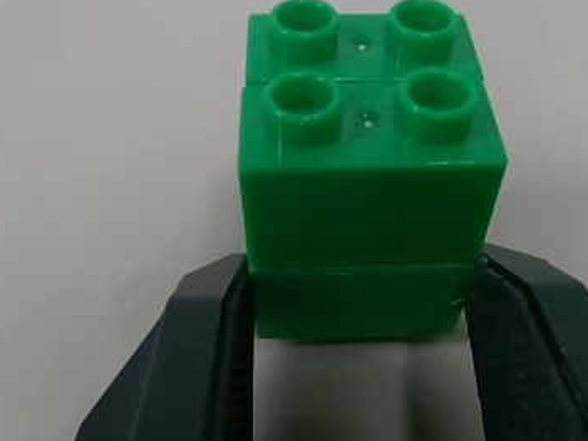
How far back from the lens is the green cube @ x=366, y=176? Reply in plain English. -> The depth of the green cube @ x=366, y=176 is 8.0 cm.
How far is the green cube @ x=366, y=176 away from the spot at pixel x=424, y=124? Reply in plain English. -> In the real scene, the green cube @ x=366, y=176 and the spot at pixel x=424, y=124 are separated by 0.9 cm, point to point.
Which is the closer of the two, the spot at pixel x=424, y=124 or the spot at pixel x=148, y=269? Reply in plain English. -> Looking at the spot at pixel x=424, y=124 and the spot at pixel x=148, y=269, the camera sits closer to the spot at pixel x=424, y=124.
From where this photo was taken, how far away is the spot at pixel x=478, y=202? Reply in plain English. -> In this image, the depth of the spot at pixel x=478, y=202 is roughly 8.4 cm.
